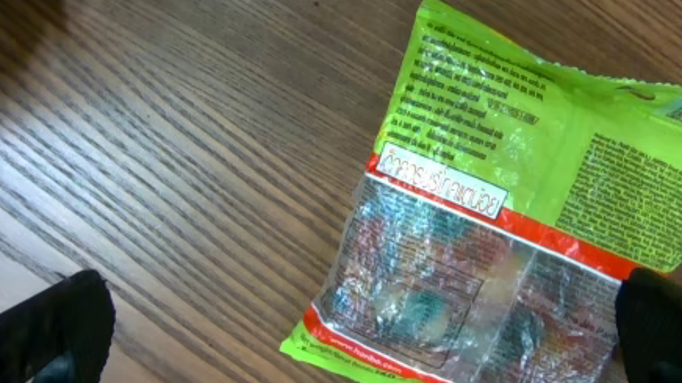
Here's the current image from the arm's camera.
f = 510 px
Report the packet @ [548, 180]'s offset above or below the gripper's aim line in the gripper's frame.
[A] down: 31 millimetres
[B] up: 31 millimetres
A

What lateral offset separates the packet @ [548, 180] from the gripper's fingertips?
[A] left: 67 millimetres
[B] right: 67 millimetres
B

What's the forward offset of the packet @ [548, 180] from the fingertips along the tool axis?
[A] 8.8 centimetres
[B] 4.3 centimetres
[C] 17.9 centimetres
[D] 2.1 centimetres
A

